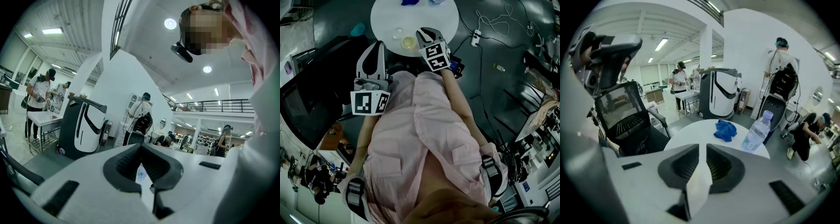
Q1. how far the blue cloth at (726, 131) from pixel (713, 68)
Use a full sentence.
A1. In the real scene, the blue cloth at (726, 131) and pixel (713, 68) are separated by 1.10 meters, point to point.

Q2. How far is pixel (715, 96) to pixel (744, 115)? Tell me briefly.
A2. From pixel (715, 96) to pixel (744, 115) it is 1.13 meters.

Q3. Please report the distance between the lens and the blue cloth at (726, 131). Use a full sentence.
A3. In this image, the depth of the blue cloth at (726, 131) is roughly 0.30 meters.

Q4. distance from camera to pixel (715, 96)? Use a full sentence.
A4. In this image, the depth of pixel (715, 96) is roughly 1.10 meters.

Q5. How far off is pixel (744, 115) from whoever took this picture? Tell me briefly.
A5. The photo places pixel (744, 115) at a depth of 1.63 meters.

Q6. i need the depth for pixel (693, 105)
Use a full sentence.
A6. From where the picture was taken, pixel (693, 105) is about 2.21 meters away.

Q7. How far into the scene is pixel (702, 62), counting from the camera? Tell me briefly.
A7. The camera sees pixel (702, 62) at a depth of 1.45 meters.

